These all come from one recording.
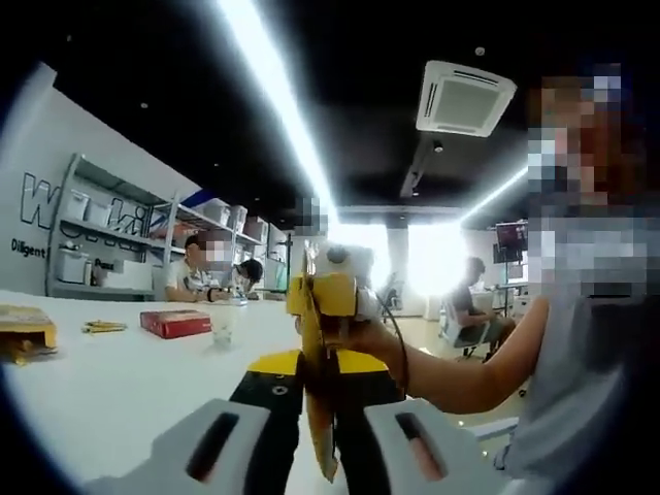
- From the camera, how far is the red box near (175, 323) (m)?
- Estimated at 0.48m.
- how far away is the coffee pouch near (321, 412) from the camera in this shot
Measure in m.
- Roughly 0.10m.
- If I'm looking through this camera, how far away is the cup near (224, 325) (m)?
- 0.49m.
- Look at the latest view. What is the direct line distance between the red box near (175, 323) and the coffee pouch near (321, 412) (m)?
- Roughly 0.58m.
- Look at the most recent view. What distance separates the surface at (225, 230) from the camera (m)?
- About 3.42m from the camera.
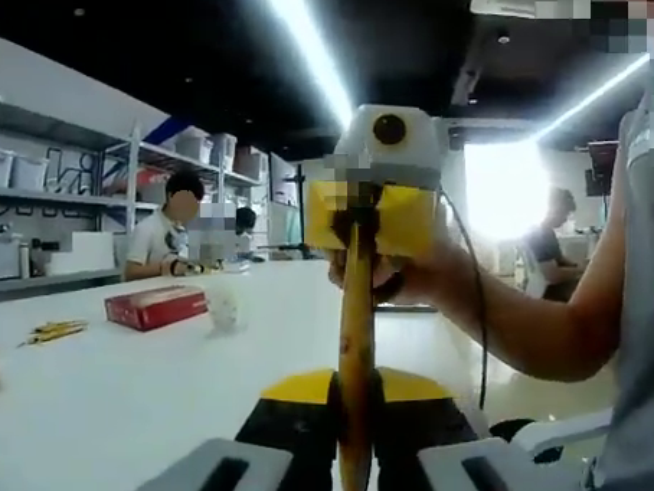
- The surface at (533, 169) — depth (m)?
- The depth is 4.43m.
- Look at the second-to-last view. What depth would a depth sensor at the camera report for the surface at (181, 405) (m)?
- About 0.19m.
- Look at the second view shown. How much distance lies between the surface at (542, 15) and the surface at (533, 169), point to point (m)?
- Estimated: 3.79m.
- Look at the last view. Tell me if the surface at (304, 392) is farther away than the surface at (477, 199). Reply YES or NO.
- NO
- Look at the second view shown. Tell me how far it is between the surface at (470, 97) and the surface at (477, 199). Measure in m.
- Approximately 1.81m.
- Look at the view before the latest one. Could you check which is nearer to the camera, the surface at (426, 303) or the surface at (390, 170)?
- Pretty sure it's the surface at (390, 170).
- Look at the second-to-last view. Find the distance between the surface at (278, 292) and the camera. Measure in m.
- Roughly 2.28m from the viewpoint.
